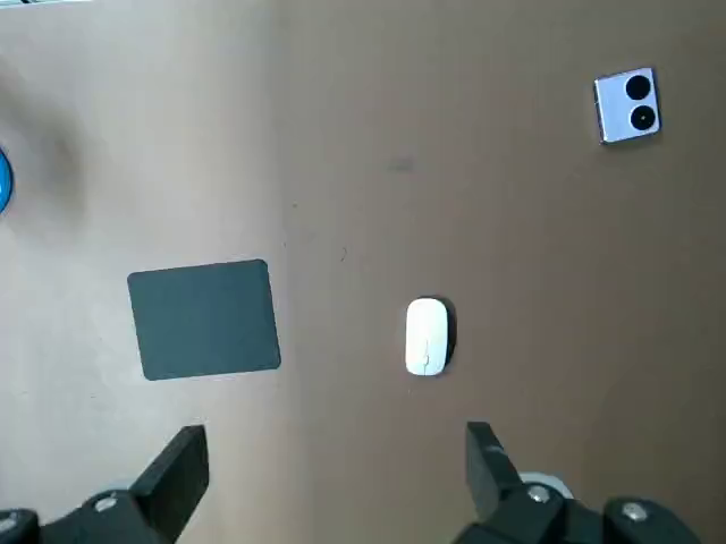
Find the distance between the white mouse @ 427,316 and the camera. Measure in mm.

614

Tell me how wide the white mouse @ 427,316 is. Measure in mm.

57

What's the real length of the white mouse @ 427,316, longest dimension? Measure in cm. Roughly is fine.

11

